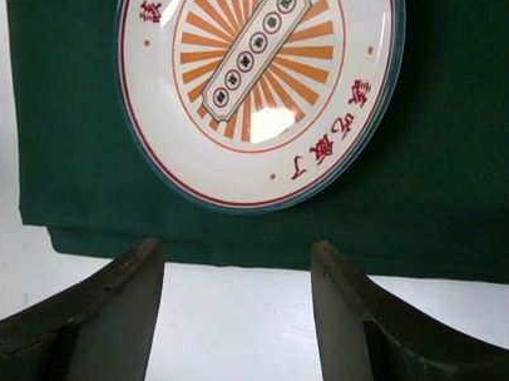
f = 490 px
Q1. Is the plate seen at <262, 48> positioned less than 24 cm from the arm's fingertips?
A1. Yes.

